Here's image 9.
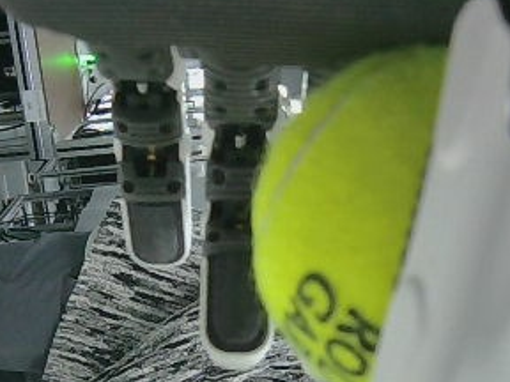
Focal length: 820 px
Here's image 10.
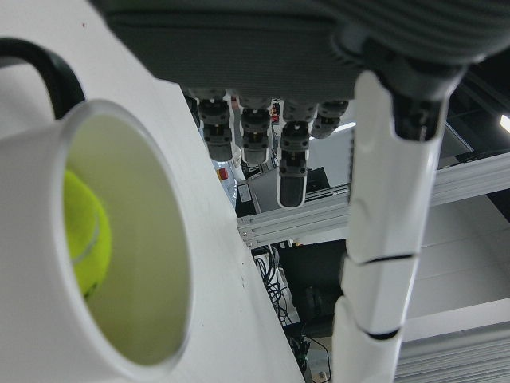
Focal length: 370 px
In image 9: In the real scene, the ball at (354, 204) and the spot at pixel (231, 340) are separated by 4 in, point to point.
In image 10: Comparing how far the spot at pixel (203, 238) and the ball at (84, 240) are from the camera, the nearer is the ball at (84, 240).
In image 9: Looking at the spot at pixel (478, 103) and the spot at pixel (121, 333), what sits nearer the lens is the spot at pixel (478, 103).
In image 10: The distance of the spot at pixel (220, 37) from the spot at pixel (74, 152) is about 4 in.
